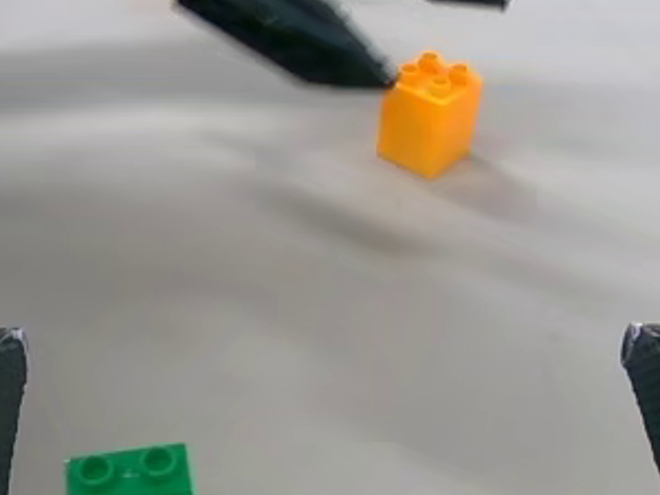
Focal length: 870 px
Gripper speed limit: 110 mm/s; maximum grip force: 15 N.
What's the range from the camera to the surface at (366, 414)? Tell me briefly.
Looks like 0.266 meters.

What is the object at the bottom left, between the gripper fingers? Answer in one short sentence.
It is a green toy building brick with round studs, partly cut off by the edge of the picture.

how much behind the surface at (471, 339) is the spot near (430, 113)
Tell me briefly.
About 0.057 meters further away.

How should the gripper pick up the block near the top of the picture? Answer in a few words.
Grip it by opposite flat sides.

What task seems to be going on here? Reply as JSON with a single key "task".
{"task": "picking up or moving toy building blocks"}

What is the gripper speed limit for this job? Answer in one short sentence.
The gripper speed limit is 110 mm/s.

